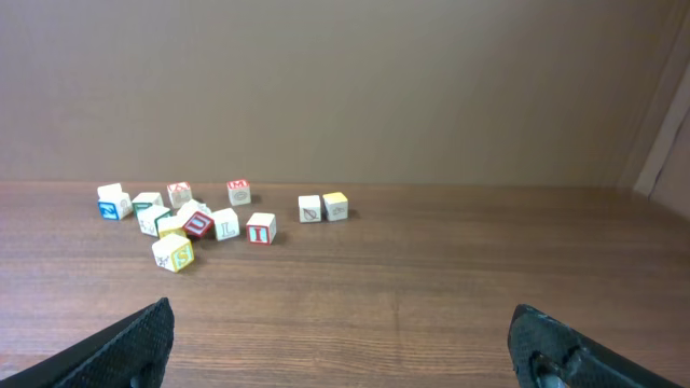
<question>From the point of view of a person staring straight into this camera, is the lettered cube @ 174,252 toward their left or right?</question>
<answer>Right.</answer>
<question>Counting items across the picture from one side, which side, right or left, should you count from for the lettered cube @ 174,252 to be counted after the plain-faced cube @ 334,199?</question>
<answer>Right.</answer>
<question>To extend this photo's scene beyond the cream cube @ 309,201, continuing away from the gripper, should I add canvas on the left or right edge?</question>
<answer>Left.</answer>
